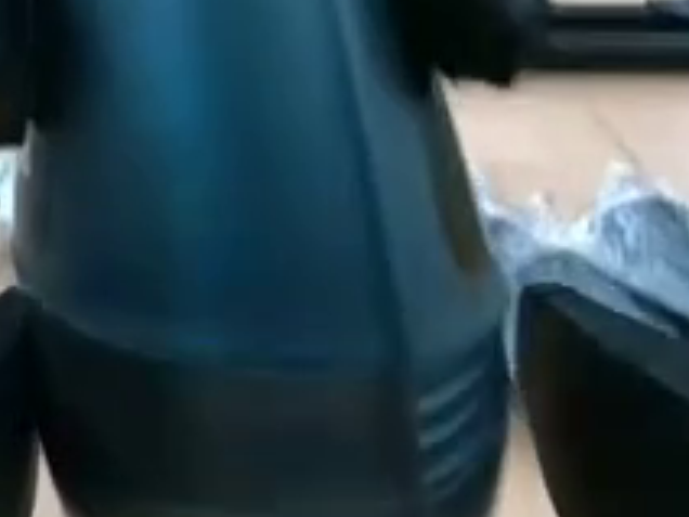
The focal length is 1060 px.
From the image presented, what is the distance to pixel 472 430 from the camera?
8.5 cm

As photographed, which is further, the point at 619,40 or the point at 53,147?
the point at 619,40

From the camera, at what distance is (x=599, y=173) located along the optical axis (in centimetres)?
57.2

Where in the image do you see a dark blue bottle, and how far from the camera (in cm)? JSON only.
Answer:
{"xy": [238, 209], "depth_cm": 7.6}

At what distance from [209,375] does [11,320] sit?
25 mm

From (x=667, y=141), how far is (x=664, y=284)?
18.4 cm

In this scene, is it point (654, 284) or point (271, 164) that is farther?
point (654, 284)

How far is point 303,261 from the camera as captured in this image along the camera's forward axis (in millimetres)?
76

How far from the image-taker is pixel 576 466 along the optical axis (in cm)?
9.9

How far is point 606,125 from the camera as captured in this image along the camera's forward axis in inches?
24.42

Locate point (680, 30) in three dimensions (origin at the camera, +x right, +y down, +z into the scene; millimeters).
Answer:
(215, -149, 713)

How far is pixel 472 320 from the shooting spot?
84 millimetres

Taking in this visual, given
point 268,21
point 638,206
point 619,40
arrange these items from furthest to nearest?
point 619,40 → point 638,206 → point 268,21

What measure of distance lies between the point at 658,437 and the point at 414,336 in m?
0.02

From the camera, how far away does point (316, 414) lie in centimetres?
7.8

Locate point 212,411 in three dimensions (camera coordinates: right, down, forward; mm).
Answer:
(-10, 11, 79)

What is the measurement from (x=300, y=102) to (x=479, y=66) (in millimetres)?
13

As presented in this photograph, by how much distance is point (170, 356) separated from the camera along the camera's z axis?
7.8 cm
